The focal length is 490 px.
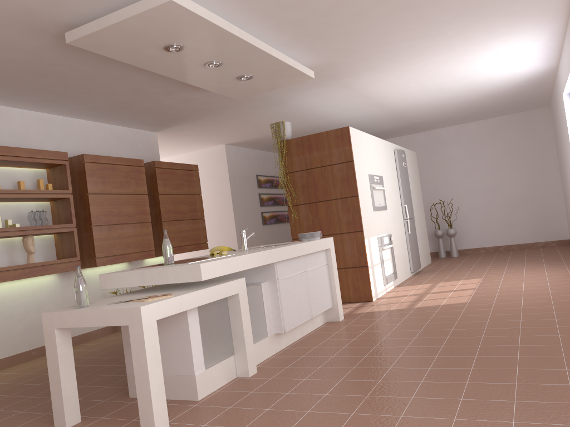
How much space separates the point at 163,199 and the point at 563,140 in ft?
18.7

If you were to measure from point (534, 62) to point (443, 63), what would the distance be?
1305 mm

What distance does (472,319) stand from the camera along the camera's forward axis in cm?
402

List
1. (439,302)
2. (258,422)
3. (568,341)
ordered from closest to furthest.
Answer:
(258,422) → (568,341) → (439,302)

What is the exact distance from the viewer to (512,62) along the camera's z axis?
5689 mm

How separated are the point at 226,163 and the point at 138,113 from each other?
2715 millimetres

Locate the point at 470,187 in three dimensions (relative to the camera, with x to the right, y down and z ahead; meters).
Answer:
(3.55, -0.51, 9.48)

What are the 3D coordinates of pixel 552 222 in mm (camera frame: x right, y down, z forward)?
(4808, 155, 8874)

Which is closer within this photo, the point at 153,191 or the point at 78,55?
the point at 78,55

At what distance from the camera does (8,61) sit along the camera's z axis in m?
3.81

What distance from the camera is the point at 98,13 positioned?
3.23 metres

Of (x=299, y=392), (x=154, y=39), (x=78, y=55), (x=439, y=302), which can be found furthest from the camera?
(x=439, y=302)

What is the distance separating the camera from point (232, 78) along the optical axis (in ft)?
14.8

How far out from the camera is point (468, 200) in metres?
9.49

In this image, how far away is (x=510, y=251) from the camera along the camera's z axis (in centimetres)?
904

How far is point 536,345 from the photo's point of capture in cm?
311

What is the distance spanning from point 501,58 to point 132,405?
16.6 feet

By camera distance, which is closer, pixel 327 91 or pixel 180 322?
pixel 180 322

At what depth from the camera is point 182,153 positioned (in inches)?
344

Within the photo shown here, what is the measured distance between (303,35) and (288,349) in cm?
254

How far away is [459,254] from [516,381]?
24.1 feet

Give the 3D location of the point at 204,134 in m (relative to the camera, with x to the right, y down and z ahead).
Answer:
(-1.20, -1.18, 7.36)

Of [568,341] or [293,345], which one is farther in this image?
[293,345]
